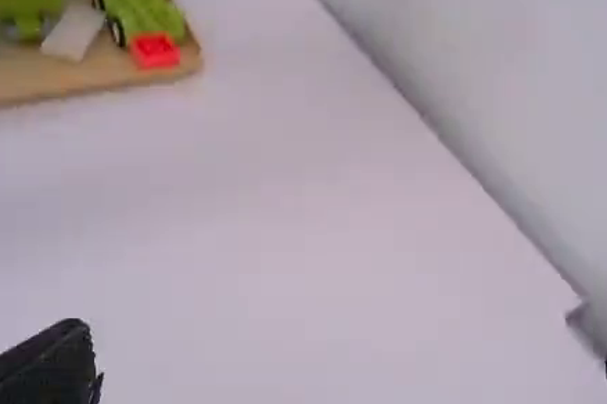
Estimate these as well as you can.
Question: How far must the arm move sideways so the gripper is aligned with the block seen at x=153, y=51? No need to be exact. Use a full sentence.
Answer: Lining my fingers up with the block seen at x=153, y=51 takes a sideways move of 0.17 meters left.

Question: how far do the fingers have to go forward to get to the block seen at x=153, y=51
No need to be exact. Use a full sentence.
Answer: The forward distance from the fingertips along the gripper's axis to the block seen at x=153, y=51 is 0.39 meters.

